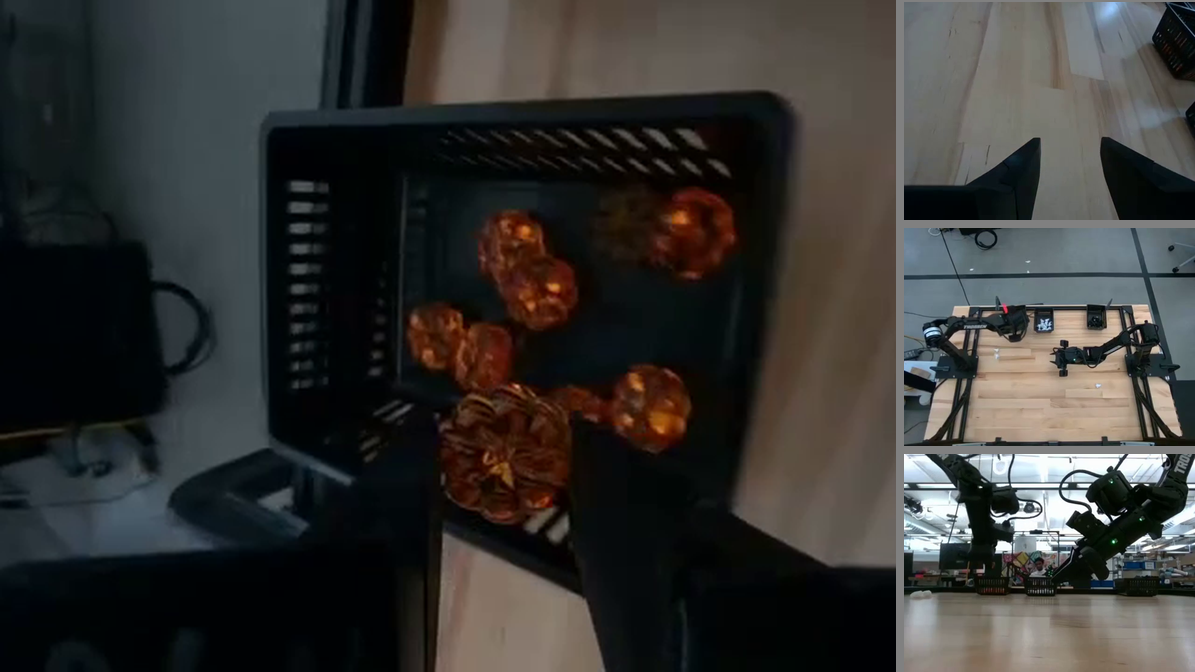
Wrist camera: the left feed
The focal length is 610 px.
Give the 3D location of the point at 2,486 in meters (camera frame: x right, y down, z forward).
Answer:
(-2.375, 0.805, 3.335)

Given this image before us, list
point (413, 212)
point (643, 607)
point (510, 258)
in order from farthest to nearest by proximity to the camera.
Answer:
point (413, 212), point (510, 258), point (643, 607)

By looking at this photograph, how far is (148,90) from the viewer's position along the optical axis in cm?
193.9

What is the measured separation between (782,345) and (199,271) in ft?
6.406

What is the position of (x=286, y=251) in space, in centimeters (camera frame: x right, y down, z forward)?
(-5.2, -2.7, 19.9)

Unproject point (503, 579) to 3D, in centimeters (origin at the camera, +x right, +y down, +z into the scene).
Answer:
(2.0, 8.9, 21.9)

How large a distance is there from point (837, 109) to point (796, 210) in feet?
0.079

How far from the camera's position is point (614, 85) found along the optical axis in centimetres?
16.8

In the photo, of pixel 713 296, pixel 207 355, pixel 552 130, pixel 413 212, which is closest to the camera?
pixel 552 130

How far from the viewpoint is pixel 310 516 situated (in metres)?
0.257

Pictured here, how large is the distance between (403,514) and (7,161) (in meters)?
2.825

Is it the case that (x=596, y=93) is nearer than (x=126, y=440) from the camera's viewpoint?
Yes

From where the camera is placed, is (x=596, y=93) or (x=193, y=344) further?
(x=193, y=344)

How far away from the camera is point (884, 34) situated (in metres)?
0.128

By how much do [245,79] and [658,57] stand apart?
1.679 metres

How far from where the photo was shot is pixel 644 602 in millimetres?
67

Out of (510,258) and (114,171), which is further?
(114,171)

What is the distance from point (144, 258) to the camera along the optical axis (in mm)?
2078

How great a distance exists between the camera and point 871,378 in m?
0.138

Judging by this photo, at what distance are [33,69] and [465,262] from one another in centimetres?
292.4

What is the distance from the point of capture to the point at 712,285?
0.157 m

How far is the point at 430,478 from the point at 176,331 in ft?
6.978

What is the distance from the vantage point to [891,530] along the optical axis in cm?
13.9
